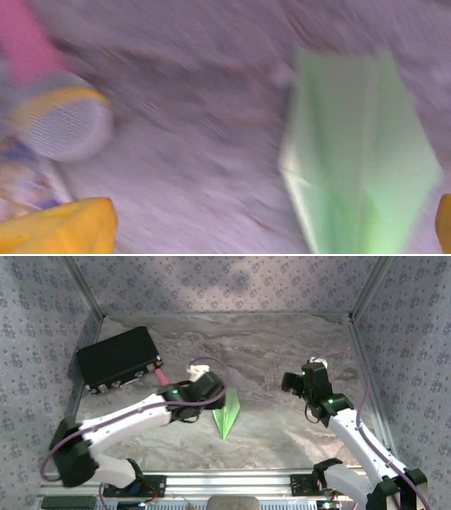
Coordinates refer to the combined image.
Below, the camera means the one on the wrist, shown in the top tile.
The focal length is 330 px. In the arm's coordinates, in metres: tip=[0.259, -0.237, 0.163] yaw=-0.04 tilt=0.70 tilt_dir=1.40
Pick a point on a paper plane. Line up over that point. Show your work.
Paper plane: pixel (357, 167)
Where the gripper would land: (252, 191)
Gap right in the image ≈ 0.080 m
Gap up in the image ≈ 0.017 m
Image right, in the arm's axes = (cos(yaw), sin(yaw)) = (cos(-0.04), sin(-0.04)) = (0.999, -0.040)
Image up, in the arm's axes = (-sin(yaw), cos(yaw)) = (0.040, 0.999)
Move = gap right * image right + gap up * image up = 0.080 * (0.999, -0.040) + 0.017 * (0.040, 0.999) = (0.081, 0.014) m
Target = tip + move = (0.259, -0.237) + (0.081, 0.014) = (0.340, -0.223) m
Distance to move = sqrt(0.081^2 + 0.014^2) = 0.082 m
Lined up to begin with (within 0.02 m)? 0.082 >= 0.02, so no
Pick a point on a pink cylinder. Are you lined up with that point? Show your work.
Pink cylinder: pixel (25, 46)
Where the gripper would land: (252, 191)
Gap right in the image ≈ -0.155 m
Gap up in the image ≈ 0.096 m
Image right, in the arm's axes = (cos(yaw), sin(yaw)) = (cos(-0.04), sin(-0.04)) = (0.999, -0.040)
Image up, in the arm's axes = (-sin(yaw), cos(yaw)) = (0.040, 0.999)
Move = gap right * image right + gap up * image up = -0.155 * (0.999, -0.040) + 0.096 * (0.040, 0.999) = (-0.151, 0.102) m
Target = tip + move = (0.259, -0.237) + (-0.151, 0.102) = (0.108, -0.135) m
Distance to move = sqrt((-0.151)^2 + 0.102^2) = 0.182 m
Lined up (within 0.02 m)? 0.182 >= 0.02, so no
